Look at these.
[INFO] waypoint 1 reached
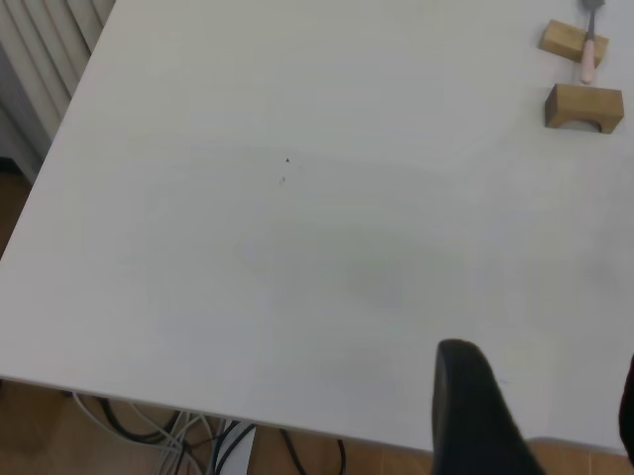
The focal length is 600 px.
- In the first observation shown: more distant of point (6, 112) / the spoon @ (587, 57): point (6, 112)
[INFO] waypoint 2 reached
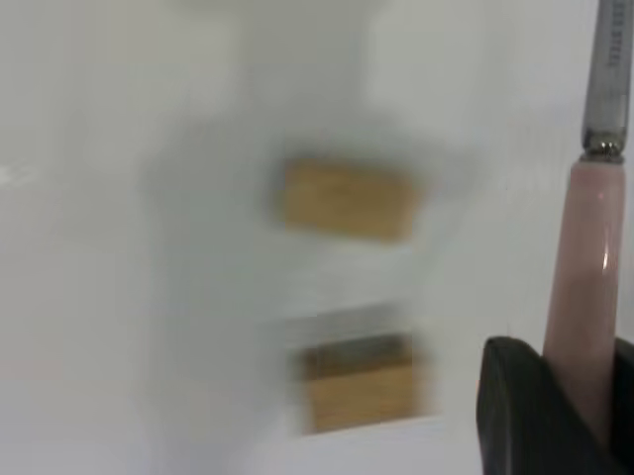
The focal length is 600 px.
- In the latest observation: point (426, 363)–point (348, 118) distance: 13 centimeters
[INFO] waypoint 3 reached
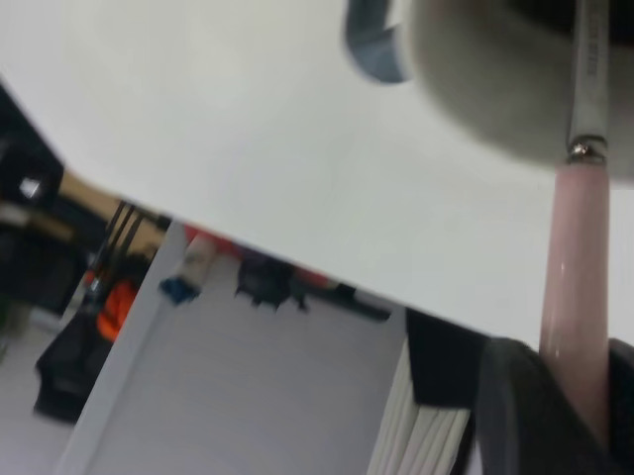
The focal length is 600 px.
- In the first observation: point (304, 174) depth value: 56 centimeters
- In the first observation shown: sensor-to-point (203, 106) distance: 59 centimeters
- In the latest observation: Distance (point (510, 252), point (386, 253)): 12 centimeters
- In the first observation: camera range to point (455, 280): 51 centimeters
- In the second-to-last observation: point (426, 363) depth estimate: 32 centimeters
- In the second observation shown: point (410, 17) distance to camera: 27 centimeters
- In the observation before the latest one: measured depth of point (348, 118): 28 centimeters
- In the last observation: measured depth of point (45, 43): 39 centimeters
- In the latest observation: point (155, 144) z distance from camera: 48 centimeters
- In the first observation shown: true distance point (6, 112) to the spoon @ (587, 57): 126 centimeters
